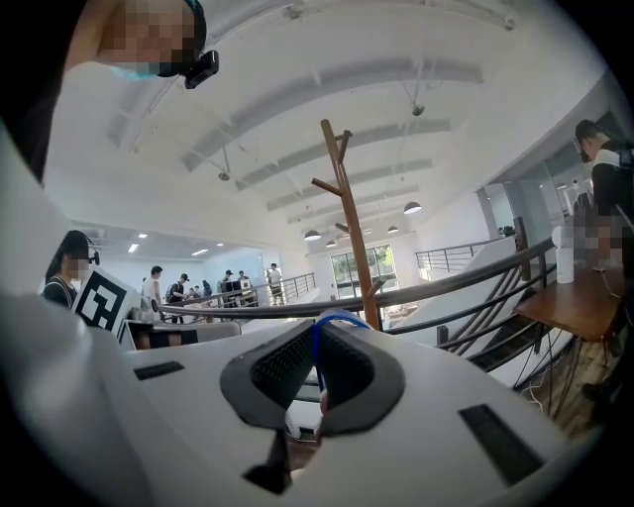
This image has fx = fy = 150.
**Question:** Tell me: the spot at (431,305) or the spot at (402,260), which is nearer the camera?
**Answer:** I'd say the spot at (431,305).

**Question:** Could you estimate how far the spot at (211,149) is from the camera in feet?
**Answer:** Approximately 7.0 ft.

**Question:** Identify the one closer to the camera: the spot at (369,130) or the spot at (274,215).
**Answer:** The spot at (369,130).

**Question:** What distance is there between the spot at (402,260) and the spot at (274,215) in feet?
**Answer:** I'd say 17.4 ft.

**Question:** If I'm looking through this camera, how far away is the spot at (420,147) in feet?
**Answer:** About 9.5 ft.

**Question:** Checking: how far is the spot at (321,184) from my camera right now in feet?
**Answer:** I'd estimate 1.2 ft.

